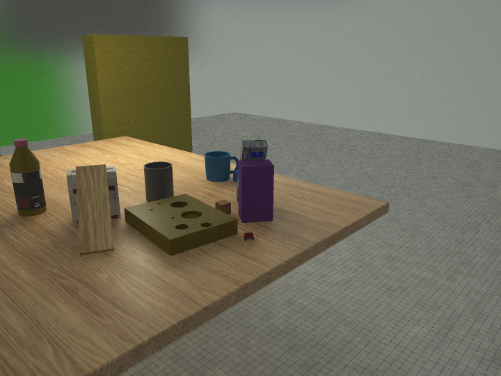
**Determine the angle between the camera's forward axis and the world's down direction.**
72°

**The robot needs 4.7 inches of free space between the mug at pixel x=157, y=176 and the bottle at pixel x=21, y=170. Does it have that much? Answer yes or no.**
yes

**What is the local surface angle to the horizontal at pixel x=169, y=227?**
0°

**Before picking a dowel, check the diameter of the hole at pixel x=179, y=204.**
1.6 inches

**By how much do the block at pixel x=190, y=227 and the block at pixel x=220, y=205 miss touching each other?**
1.3 inches

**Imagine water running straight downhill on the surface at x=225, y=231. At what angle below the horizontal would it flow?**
90°

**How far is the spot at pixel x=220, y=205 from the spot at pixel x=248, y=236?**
6.2 inches

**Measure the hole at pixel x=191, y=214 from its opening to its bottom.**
0.4 inches

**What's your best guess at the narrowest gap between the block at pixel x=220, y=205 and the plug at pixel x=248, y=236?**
5.1 inches

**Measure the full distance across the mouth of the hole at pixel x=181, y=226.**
1.1 inches

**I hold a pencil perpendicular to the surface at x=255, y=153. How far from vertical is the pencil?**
57°

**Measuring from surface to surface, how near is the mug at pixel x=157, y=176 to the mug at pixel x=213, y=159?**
6.3 inches

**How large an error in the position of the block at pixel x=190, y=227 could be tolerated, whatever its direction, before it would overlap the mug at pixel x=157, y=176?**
2.2 inches

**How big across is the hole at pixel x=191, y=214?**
1.8 inches

